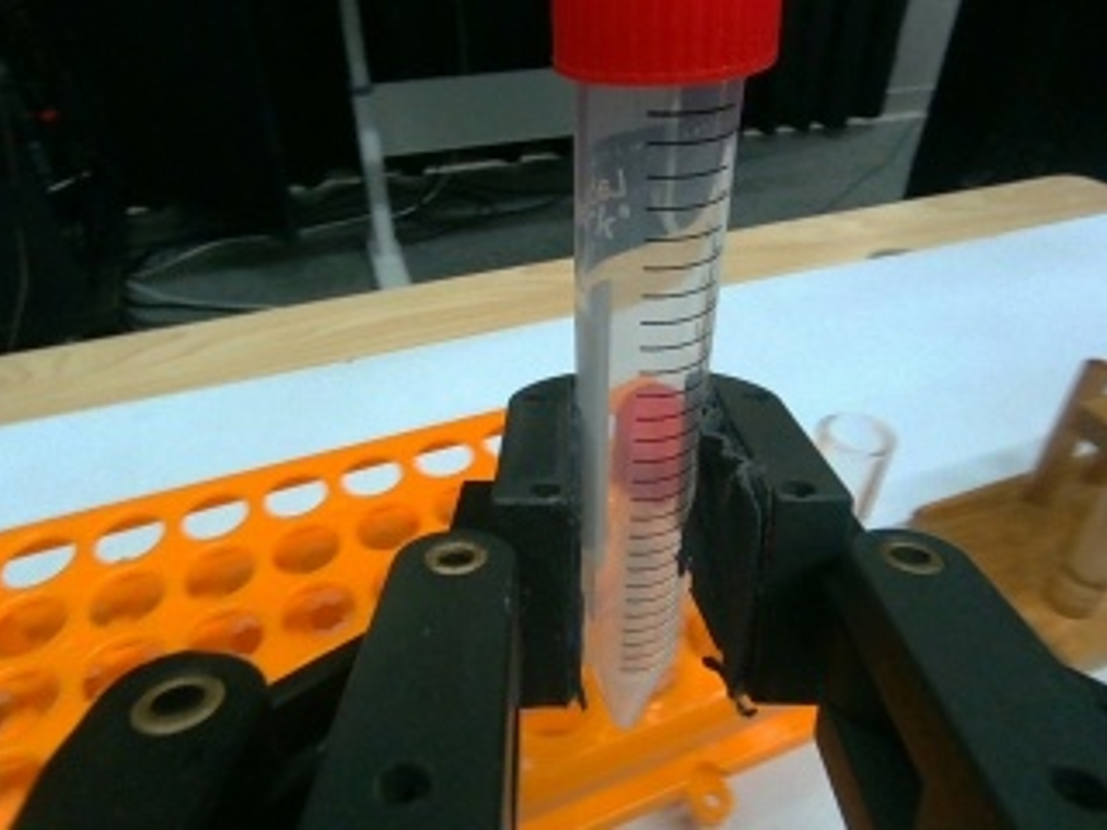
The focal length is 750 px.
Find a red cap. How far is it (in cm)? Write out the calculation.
Pixel: (624, 43)
Opposite edges: (555, 43), (776, 43)
Size in the image = 776 - 555 = 221 px
Physical size: about 1.9 cm
Depth = focal length * physical size / size in the image = 750 * 1.9 / 221 = 6.4 cm
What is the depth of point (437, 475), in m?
0.23
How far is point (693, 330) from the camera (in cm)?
7.5
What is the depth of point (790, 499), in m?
0.07
